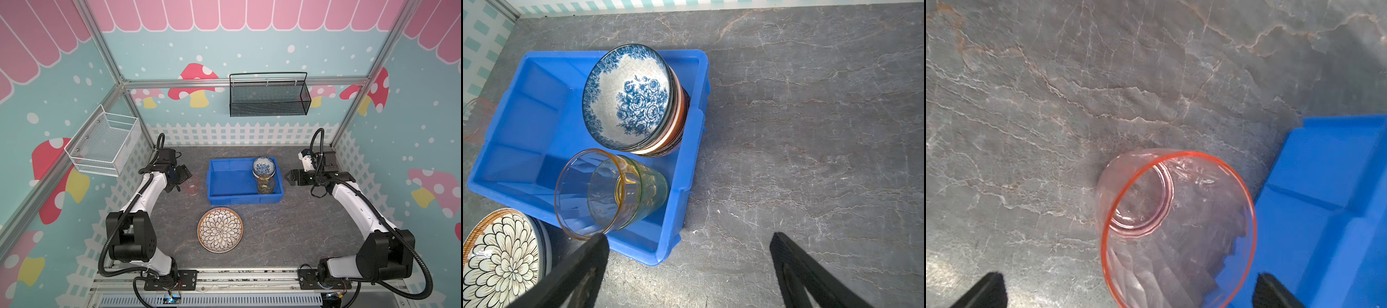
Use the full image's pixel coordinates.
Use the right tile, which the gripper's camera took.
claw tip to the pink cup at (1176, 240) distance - 6.0 in
